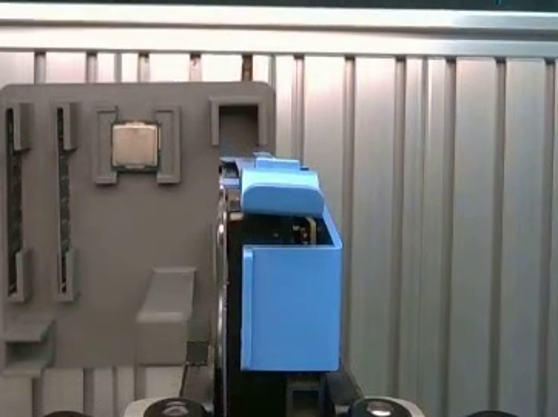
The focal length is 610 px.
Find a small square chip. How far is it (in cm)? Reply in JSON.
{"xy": [137, 145], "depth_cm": 45.2}
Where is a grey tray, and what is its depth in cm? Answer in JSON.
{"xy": [85, 263], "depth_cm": 46.3}
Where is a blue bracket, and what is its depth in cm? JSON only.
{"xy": [289, 286], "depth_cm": 11.4}
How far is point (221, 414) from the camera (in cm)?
12.2
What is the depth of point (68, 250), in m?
0.453
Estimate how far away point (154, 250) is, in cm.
46.5
